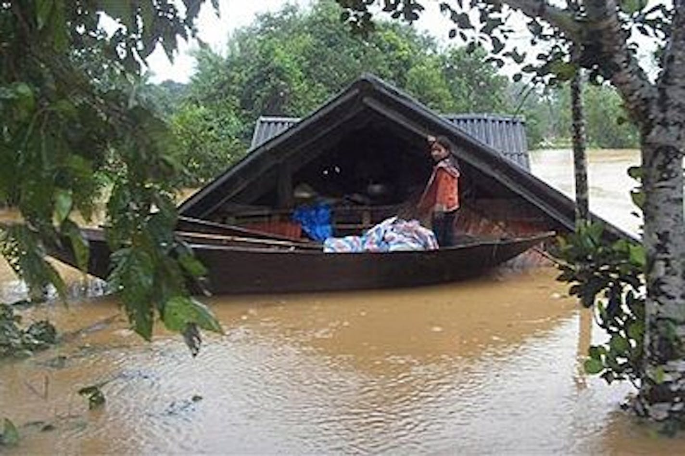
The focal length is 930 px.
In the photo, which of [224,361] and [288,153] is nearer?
[224,361]

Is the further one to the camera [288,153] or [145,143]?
[288,153]

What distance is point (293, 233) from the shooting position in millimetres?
12656

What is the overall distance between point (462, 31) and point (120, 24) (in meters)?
4.15

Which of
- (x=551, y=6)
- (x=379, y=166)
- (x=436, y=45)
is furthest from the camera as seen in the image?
(x=436, y=45)

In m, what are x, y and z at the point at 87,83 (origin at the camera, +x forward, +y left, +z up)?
(2.87, 0.78, 0.44)

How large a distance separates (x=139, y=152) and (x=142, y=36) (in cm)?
35

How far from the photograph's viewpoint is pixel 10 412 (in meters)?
5.74

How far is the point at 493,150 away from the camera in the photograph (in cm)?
1096

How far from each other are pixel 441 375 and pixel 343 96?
5.27m

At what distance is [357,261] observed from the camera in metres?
9.81

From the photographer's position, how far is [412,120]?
11.3 m

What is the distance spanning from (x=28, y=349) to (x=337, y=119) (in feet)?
17.4

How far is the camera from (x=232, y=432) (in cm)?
534

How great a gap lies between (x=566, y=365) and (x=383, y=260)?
3317 mm

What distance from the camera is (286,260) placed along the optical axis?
9.65 m

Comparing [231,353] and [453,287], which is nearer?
[231,353]

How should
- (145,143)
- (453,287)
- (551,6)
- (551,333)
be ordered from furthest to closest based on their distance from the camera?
1. (453,287)
2. (551,333)
3. (551,6)
4. (145,143)

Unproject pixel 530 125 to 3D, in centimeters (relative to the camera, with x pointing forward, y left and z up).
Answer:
(3756, -757, 412)

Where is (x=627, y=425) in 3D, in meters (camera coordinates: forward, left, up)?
(5.25, -1.60, -1.11)

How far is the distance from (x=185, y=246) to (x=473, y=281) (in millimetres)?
8166

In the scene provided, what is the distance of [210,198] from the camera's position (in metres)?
11.7

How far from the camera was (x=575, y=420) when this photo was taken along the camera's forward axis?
214 inches
